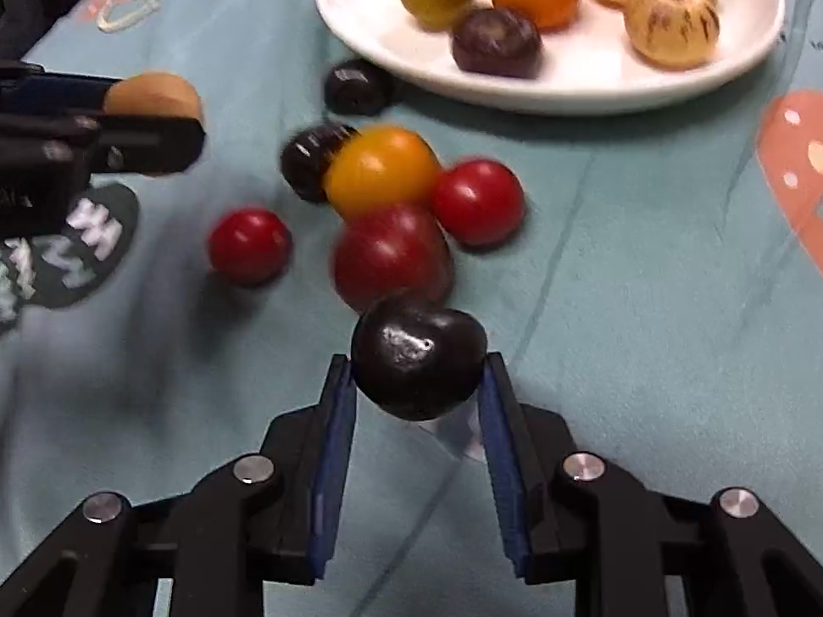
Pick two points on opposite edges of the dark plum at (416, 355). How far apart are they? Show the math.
Actual size ≈ 2.8 cm
Edges: (397, 417), (434, 302)
Apparent size = √((434 - 397)² + (417 - 302)²) = 121 px
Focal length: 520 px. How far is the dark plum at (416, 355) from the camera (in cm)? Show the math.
Distance from the camera = focal length · actual size / apparent size = 520 · 2.8 / 121 = 12.0 cm
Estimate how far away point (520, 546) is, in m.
0.06
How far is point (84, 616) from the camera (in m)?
0.04
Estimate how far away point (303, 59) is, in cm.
26.8
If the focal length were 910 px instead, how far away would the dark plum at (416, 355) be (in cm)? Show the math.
Distance from the camera = focal length · actual size / apparent size = 910 · 2.8 / 121 = 21.1 cm
